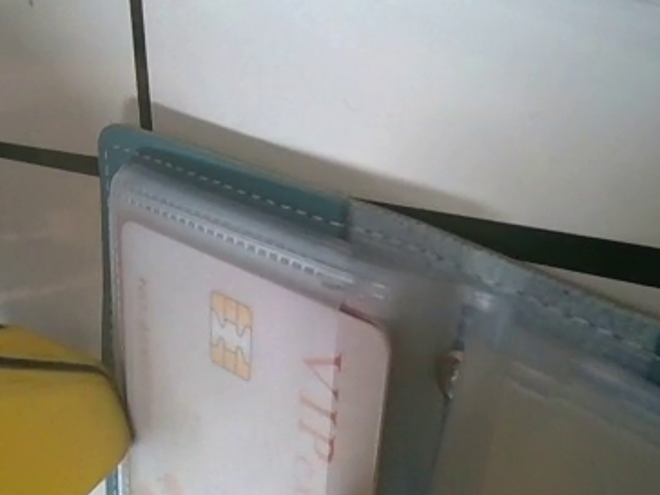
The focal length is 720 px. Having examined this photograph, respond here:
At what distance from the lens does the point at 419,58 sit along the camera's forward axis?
0.09m

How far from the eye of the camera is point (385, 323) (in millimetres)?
83

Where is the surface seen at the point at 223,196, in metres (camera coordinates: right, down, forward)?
(-0.015, -0.007, 0.106)

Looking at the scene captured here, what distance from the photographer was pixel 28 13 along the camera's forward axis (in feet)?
0.50

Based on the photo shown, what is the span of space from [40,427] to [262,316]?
0.04m

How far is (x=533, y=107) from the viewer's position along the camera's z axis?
7.6 centimetres

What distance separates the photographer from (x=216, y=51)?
11.1 centimetres

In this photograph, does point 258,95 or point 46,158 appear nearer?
point 258,95

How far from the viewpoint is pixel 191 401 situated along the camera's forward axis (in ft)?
0.37

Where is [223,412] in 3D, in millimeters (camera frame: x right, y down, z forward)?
(-16, 25, 106)

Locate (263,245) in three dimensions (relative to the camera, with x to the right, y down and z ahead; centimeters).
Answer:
(-0.9, 0.0, 9.6)

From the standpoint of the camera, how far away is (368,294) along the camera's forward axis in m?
0.09

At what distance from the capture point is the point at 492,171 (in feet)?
0.27

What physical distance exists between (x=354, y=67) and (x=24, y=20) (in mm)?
95

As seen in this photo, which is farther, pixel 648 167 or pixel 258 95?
pixel 258 95

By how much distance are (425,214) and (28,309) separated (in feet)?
0.43

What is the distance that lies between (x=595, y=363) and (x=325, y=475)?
1.50 inches

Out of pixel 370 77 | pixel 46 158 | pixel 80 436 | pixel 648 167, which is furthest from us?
pixel 46 158

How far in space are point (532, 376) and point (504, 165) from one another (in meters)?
0.02

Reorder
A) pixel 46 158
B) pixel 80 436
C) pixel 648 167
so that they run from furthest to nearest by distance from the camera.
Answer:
1. pixel 46 158
2. pixel 80 436
3. pixel 648 167

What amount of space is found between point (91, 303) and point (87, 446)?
47 mm

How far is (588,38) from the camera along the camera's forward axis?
71 mm

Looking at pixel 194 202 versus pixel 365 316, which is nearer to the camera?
pixel 365 316
